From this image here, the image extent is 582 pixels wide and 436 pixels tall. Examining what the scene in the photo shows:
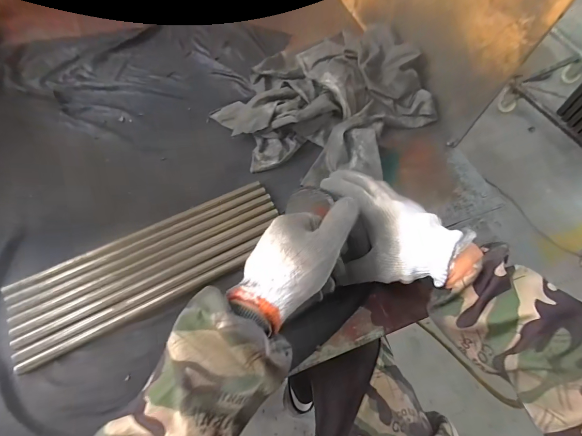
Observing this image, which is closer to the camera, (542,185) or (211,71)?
(211,71)

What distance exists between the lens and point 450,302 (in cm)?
31.4

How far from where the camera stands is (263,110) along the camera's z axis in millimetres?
481

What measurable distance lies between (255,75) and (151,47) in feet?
0.766

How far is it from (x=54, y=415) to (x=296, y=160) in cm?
43.4

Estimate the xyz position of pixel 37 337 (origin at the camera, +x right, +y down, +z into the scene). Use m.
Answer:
(-0.291, 0.137, 0.345)

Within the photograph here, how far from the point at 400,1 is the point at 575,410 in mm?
611

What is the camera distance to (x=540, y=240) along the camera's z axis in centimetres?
122.5

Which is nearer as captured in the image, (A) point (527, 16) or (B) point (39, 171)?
(A) point (527, 16)

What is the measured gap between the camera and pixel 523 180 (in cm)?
145.7

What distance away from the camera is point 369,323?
382 millimetres

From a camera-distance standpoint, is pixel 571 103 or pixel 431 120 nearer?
pixel 431 120

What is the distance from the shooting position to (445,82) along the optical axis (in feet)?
1.614

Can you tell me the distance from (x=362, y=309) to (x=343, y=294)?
3.0 centimetres

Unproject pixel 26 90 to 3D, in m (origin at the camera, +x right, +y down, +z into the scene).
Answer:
(-0.467, -0.226, 0.530)

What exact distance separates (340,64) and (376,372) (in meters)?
0.508

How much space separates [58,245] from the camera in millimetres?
408

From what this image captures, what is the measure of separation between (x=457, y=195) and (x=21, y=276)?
2.042ft

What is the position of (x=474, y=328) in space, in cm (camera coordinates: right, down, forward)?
(17.9, 10.8, 29.3)

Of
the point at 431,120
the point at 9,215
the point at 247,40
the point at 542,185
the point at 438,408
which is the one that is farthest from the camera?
the point at 542,185

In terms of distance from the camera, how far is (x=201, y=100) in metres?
0.547

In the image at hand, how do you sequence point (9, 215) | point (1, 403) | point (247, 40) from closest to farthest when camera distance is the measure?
point (1, 403), point (9, 215), point (247, 40)

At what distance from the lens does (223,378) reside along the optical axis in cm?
21.9
